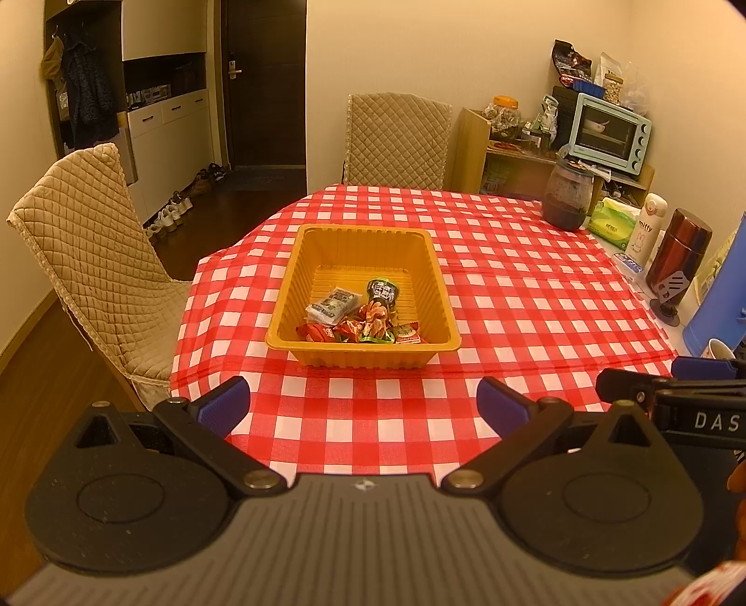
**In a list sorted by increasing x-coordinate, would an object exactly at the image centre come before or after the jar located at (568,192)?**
before

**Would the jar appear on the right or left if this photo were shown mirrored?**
left

